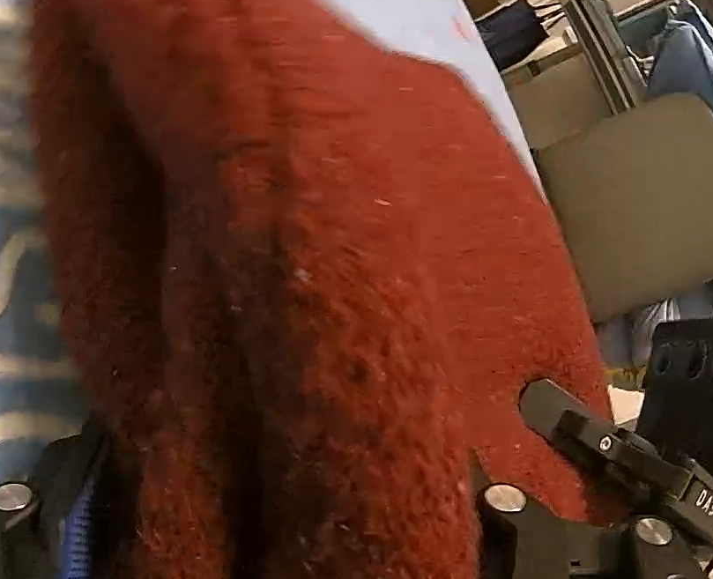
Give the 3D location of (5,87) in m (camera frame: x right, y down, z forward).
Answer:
(-0.099, -0.058, 0.123)

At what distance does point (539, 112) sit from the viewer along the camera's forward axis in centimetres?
169.6

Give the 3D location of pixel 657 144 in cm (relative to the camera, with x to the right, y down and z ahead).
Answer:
(63.8, -27.9, 97.0)

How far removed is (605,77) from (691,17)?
17.31 inches

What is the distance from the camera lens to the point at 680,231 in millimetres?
942

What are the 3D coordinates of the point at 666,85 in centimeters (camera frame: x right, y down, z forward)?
(70.9, -42.1, 99.3)

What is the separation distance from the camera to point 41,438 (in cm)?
11.1

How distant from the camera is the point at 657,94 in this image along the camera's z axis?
3.406 ft

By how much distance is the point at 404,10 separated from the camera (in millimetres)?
463

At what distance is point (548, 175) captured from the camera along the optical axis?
1.147 metres

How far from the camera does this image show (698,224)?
0.915 meters

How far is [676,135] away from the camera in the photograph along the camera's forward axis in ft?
3.079

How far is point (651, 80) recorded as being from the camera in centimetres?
104.4
